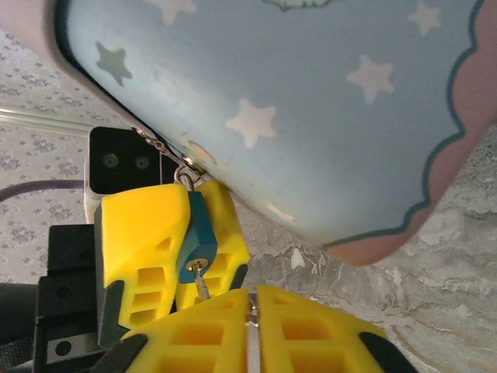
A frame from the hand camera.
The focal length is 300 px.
- my fingertips and the tin box near (311, 116): how far apart? Use a full sentence.
- The Euclidean distance from the gripper fingertips to the tin box near (311, 116) is 6.9 cm.
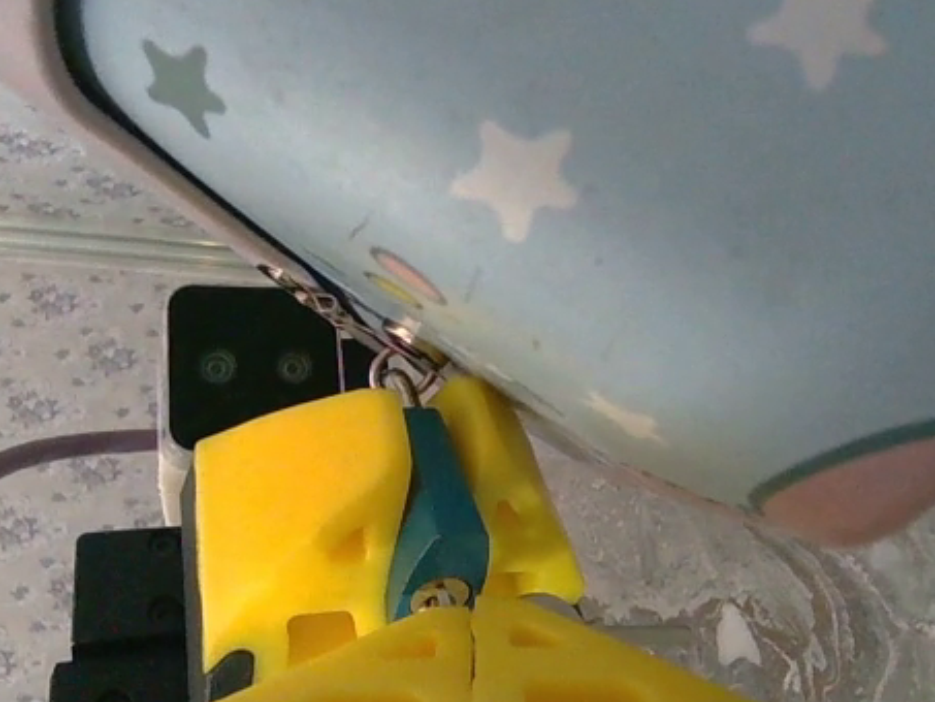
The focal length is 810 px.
- my fingertips and the small teal padlock: how far apart? Use a full sentence.
- The Euclidean distance from the gripper fingertips to the small teal padlock is 1.7 cm.
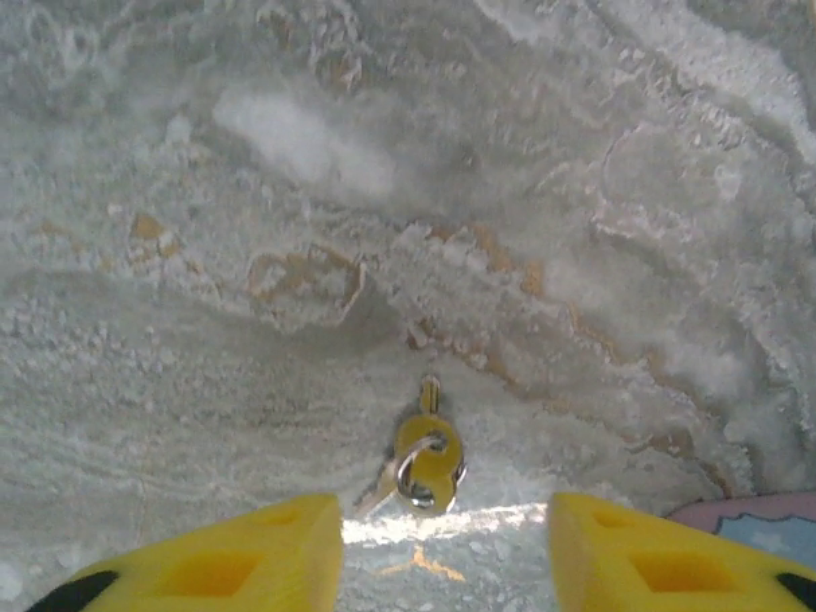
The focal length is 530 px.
- my fingertips and the small brass key: how far apart? Use a full sentence.
- The Euclidean distance from the gripper fingertips to the small brass key is 2.1 cm.
